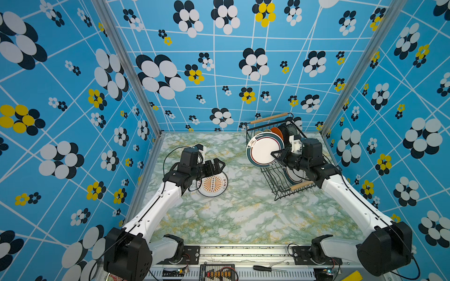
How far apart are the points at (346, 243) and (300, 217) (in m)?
0.33
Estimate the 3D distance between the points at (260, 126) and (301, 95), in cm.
31.4
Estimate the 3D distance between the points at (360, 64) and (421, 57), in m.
0.27
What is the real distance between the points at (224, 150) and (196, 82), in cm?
44.4
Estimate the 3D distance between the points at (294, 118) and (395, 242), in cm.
86.5
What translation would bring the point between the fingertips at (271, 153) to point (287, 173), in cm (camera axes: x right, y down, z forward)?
13.5, 12.0, 19.1
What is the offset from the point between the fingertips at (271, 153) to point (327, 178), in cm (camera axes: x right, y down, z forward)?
11.4, 6.9, -25.4
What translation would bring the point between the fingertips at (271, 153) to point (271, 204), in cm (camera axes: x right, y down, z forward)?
2.6, 26.9, 10.4
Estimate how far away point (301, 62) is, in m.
0.90
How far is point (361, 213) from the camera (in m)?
0.45
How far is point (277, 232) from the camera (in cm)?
81.4
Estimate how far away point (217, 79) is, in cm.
97.4
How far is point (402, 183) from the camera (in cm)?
70.0
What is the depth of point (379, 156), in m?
0.80
